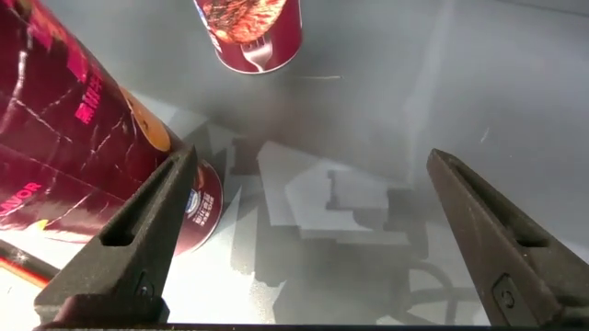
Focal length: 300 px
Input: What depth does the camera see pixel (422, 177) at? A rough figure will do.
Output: Its depth is about 7 inches.
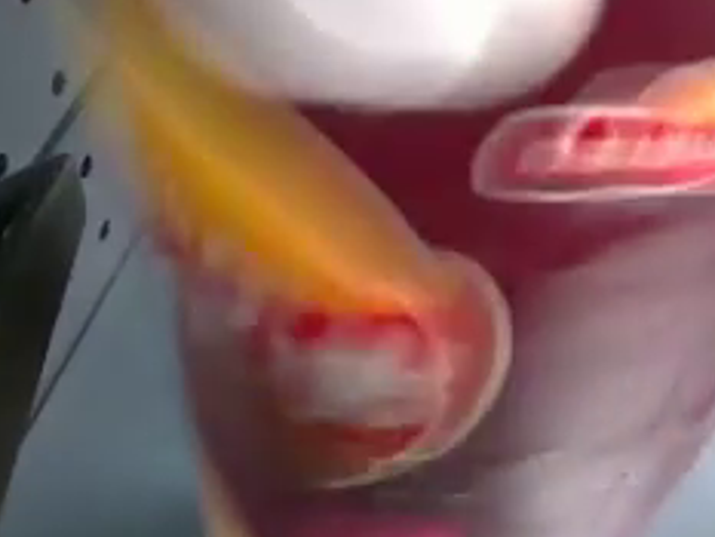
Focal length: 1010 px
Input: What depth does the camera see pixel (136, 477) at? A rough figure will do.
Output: Its depth is about 8 inches.
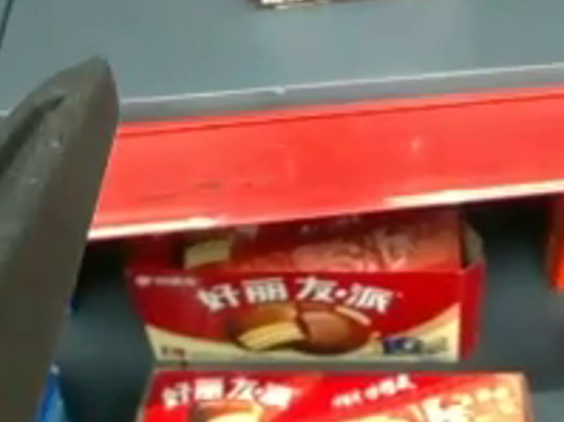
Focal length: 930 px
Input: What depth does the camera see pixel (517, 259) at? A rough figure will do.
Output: Its depth is about 30 inches.
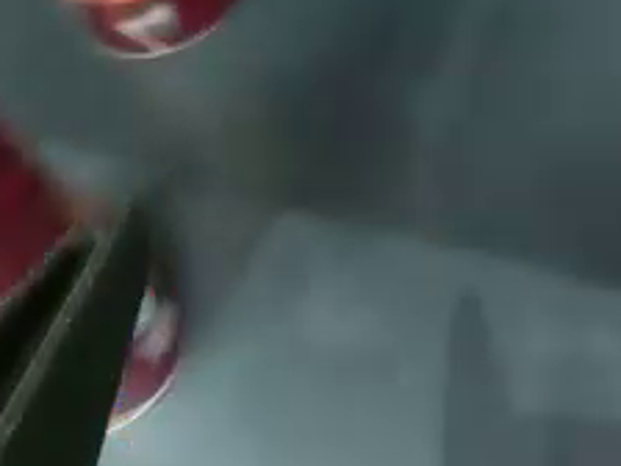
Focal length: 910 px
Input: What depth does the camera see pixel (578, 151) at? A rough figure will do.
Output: Its depth is about 12 inches.
